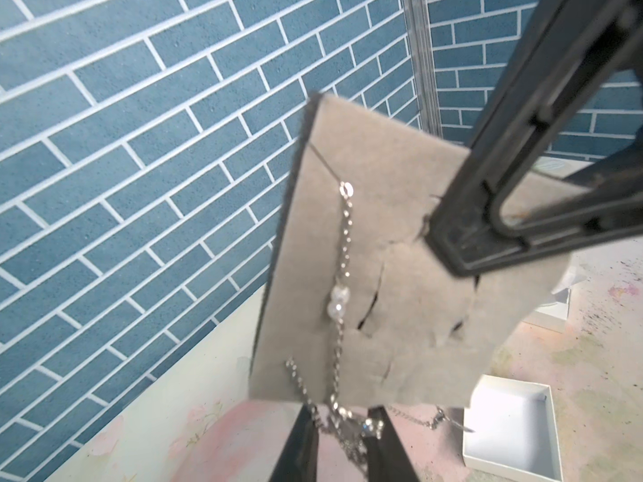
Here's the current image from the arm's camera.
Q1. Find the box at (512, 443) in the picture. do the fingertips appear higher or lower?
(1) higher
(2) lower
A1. 1

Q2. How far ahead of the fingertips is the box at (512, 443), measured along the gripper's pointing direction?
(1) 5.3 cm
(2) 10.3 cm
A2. 2

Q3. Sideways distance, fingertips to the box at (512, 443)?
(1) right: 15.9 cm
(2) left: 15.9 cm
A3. 1

